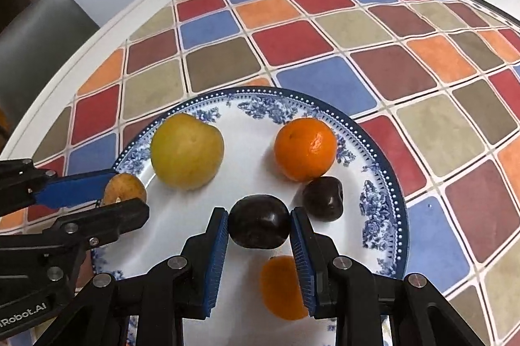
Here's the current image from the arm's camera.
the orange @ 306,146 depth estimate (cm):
14.3
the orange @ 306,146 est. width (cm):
3.8
